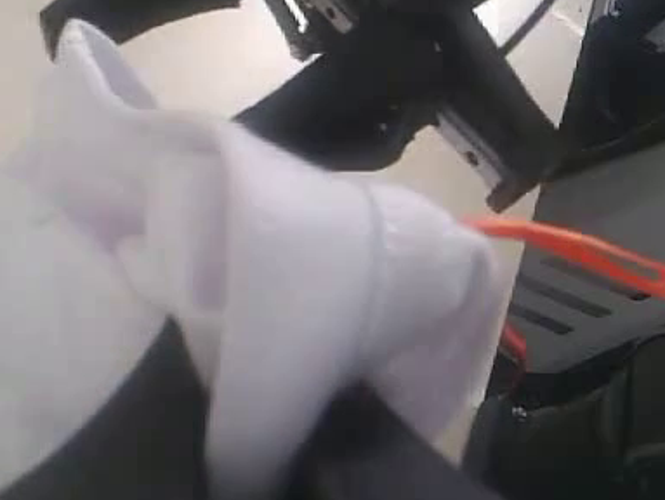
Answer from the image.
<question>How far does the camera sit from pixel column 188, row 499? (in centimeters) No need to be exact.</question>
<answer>7 cm, roughly.</answer>
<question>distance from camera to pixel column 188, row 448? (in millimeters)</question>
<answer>Pixel column 188, row 448 sits about 77 mm away.</answer>
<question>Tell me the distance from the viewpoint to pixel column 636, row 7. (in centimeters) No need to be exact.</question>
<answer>It's about 108 cm away.</answer>
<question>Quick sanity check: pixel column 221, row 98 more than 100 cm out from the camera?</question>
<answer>no</answer>
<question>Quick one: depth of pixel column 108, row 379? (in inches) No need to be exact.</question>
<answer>Looks like 6 in.</answer>
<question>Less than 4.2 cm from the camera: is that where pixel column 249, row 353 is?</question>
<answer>no</answer>
